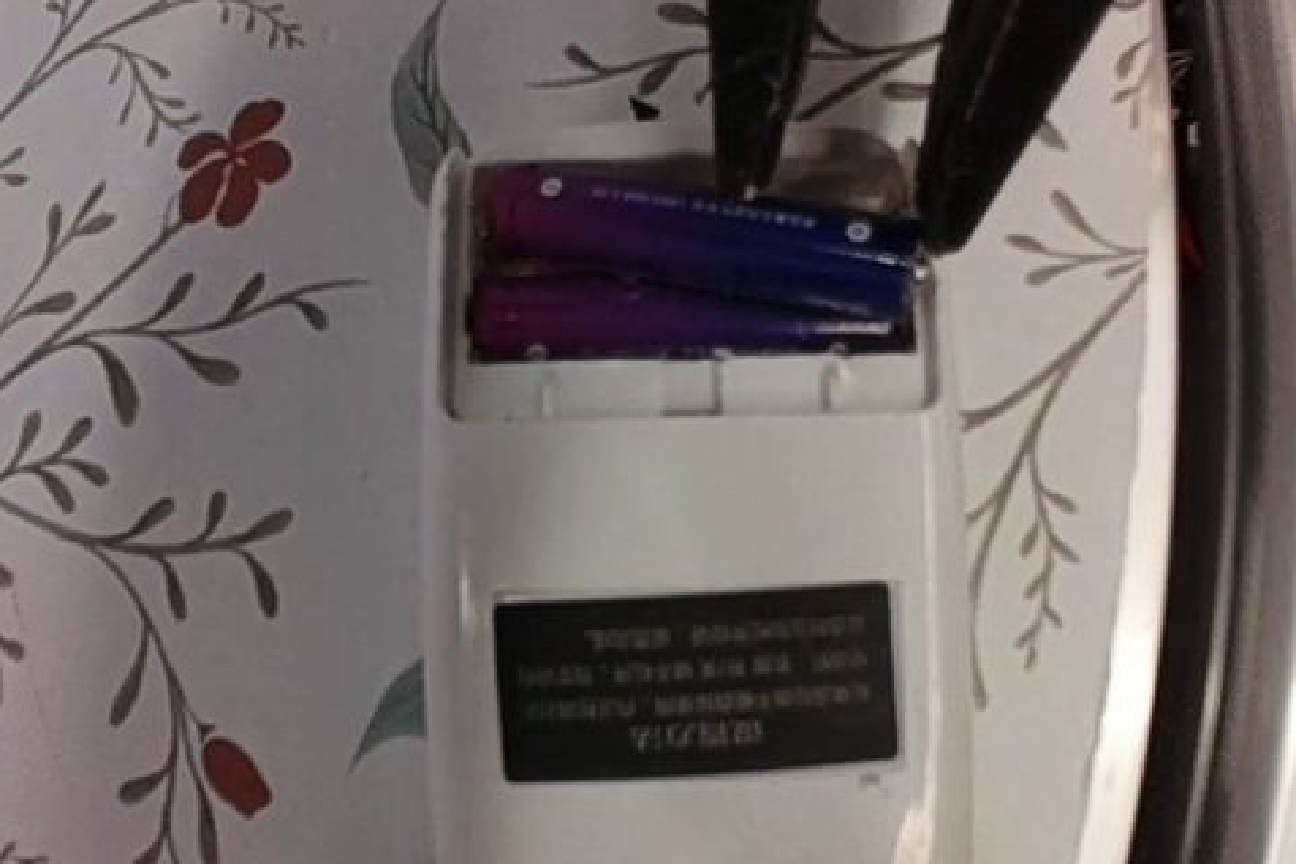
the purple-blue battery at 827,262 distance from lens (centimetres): 8.9
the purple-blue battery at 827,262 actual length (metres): 0.044
